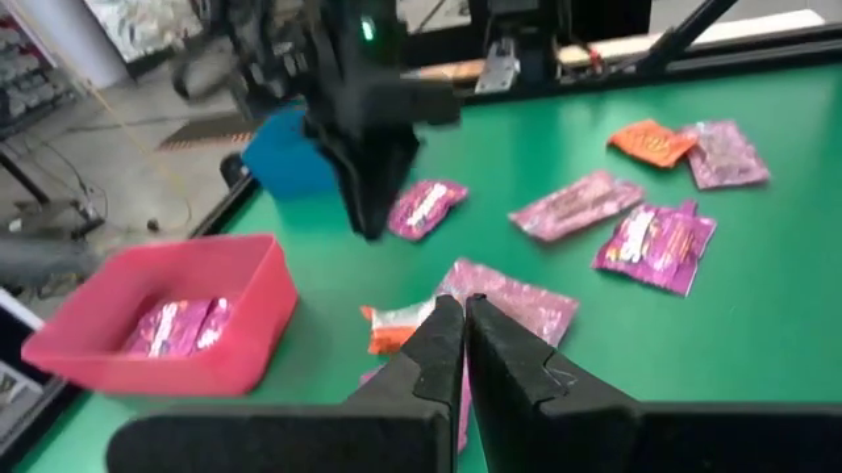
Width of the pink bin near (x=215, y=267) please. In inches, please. Approximately 7.6 in.
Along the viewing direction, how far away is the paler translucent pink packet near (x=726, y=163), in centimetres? Approximately 38.0 cm.
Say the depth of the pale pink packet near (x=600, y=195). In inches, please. Approximately 15.3 in.
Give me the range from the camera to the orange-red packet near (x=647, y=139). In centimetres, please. Approximately 42.9 cm.
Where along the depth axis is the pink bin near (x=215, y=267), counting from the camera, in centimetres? Approximately 40.1 cm.
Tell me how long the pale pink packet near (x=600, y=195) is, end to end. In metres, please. Approximately 0.112 m.
